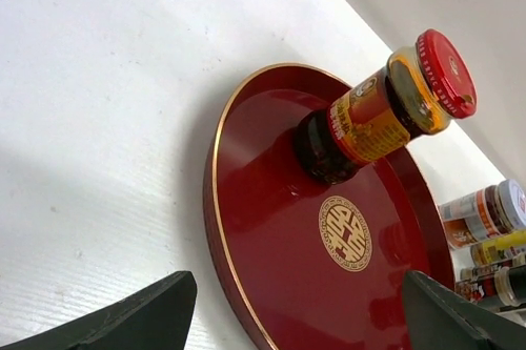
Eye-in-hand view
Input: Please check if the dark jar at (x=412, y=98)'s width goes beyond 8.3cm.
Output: nope
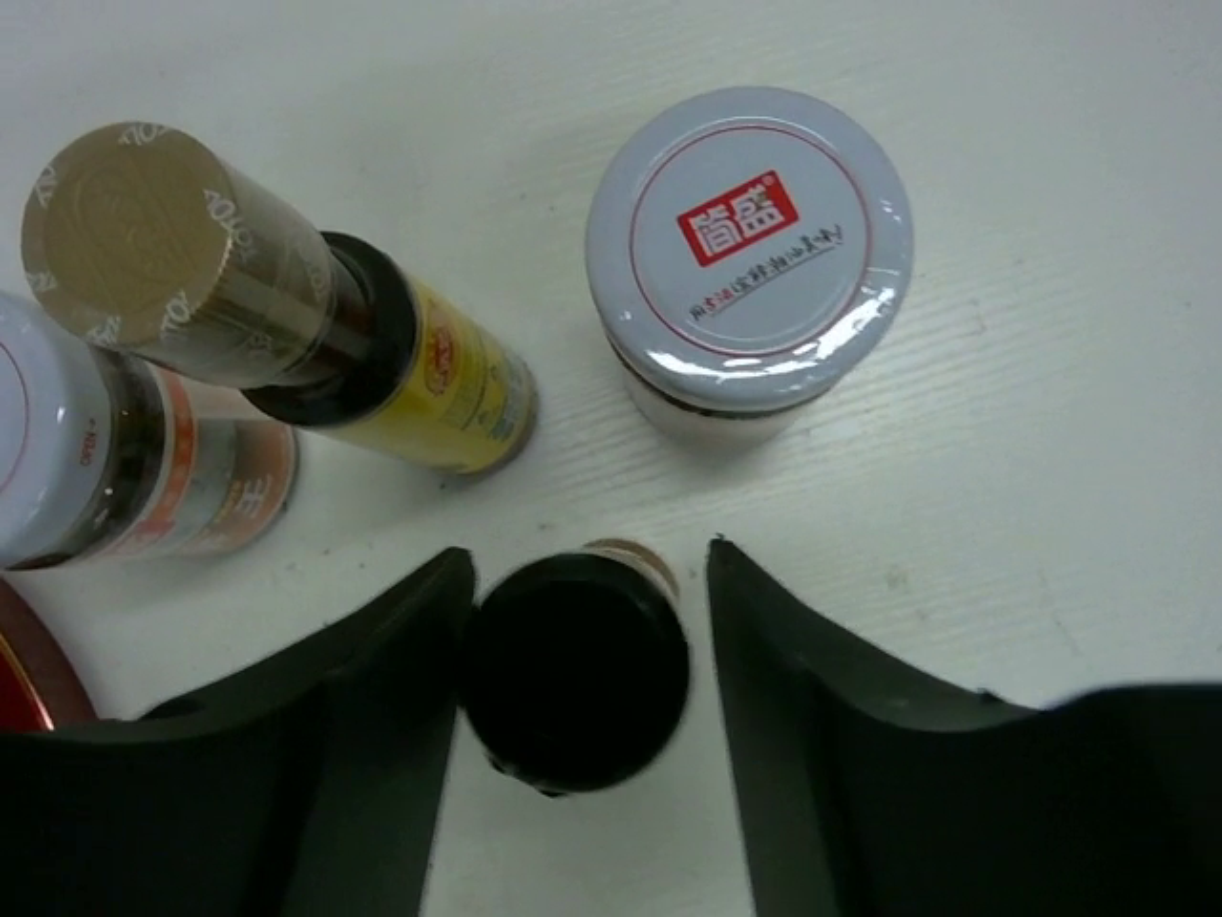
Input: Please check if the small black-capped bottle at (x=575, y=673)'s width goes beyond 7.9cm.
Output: nope
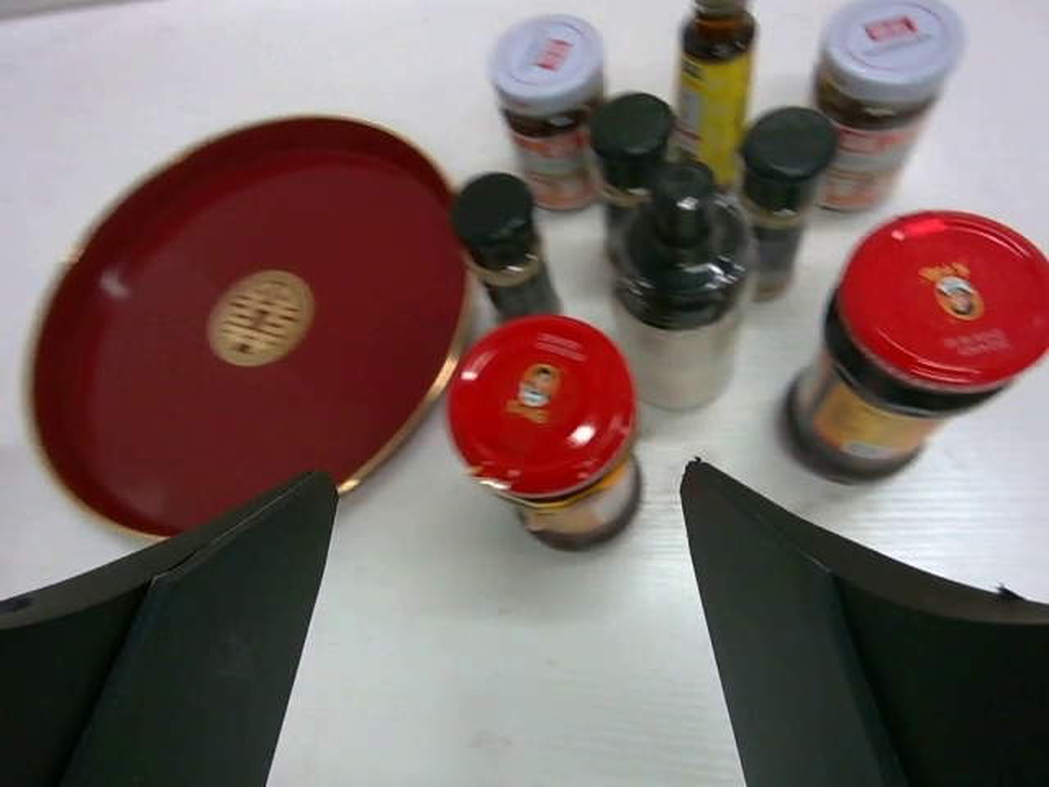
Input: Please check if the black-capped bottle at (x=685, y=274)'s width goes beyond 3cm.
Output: yep
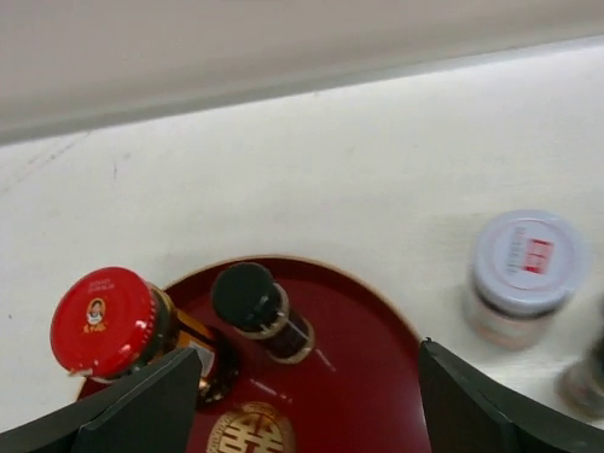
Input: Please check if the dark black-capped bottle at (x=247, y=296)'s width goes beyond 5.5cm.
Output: nope
